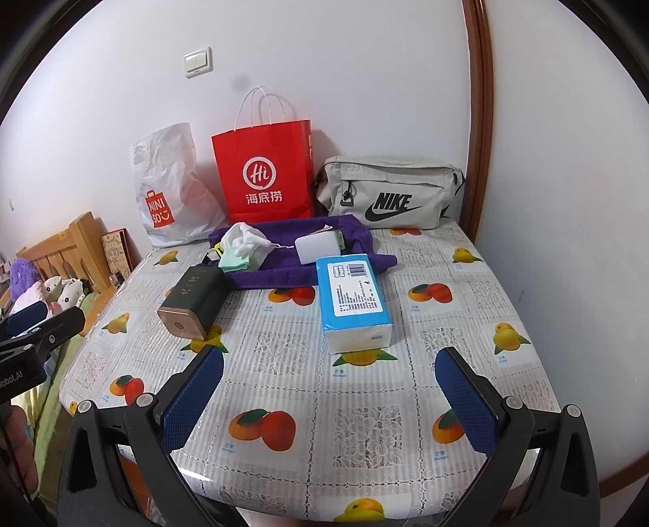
What's the grasp width for the blue tissue pack, in m? No need to be exact. Reply in plain English.
The blue tissue pack: about 0.09 meters.
What distance separates the purple towel seen at (357, 235) from the white sponge block seen at (316, 246), in m? No need to be exact. Reply in plain English.
Somewhere around 0.10 meters.
Can you see whether the white sponge block or the blue tissue pack is farther from the camera? Reply in plain English.
Probably the white sponge block.
